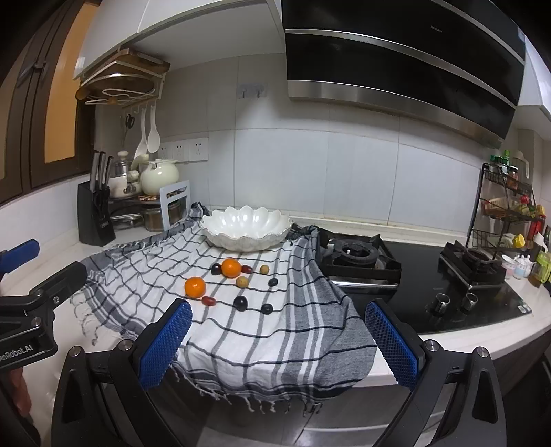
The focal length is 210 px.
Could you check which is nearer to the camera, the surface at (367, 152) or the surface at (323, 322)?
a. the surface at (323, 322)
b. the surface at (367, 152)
a
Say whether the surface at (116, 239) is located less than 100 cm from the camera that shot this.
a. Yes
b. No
a
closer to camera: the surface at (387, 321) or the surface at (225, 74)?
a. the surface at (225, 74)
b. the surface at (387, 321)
b
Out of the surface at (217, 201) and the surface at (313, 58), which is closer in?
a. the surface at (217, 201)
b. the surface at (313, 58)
b
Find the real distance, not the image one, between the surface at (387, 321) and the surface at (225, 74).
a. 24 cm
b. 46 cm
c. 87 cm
c
